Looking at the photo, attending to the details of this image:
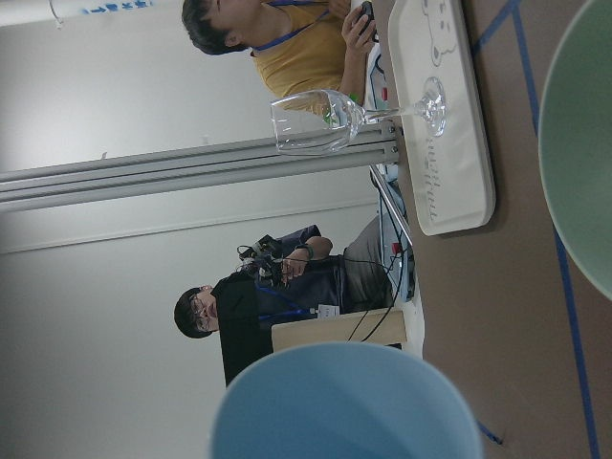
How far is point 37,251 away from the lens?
257.6cm

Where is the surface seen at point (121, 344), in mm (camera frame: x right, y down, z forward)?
(-1052, 642, 2533)

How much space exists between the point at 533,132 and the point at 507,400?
0.278 metres

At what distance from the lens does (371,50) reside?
1.223 meters

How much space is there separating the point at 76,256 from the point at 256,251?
1655mm

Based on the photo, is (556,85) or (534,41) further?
(534,41)

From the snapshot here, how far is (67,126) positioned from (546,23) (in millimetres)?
2879

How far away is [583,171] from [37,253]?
2.901 m

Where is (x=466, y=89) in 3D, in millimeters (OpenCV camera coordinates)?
(150, -134, 419)

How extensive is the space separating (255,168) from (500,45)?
0.423m

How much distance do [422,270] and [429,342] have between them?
0.118 meters

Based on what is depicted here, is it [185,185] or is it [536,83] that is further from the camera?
[185,185]

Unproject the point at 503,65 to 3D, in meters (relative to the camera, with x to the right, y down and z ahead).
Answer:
(0.166, -0.140, 0.374)

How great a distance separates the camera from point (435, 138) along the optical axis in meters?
0.553

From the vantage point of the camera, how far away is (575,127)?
230 mm

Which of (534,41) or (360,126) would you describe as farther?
(360,126)

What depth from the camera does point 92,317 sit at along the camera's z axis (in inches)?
100.22

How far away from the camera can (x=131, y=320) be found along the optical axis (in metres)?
2.549

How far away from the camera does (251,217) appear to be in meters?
2.632

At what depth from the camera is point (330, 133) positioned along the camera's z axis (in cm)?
51.2

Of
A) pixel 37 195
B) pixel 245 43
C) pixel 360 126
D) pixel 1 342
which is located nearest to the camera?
pixel 360 126

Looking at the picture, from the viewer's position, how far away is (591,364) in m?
0.316

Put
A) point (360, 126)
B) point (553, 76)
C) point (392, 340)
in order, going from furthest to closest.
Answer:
point (392, 340) → point (360, 126) → point (553, 76)
